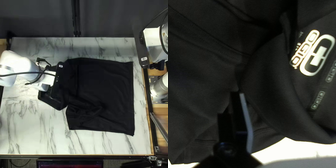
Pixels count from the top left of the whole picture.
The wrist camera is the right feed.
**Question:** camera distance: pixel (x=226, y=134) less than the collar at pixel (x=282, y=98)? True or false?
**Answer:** True

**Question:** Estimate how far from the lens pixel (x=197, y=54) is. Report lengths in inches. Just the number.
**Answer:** 10.6

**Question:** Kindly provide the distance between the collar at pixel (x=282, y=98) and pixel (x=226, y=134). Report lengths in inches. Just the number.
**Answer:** 5.6

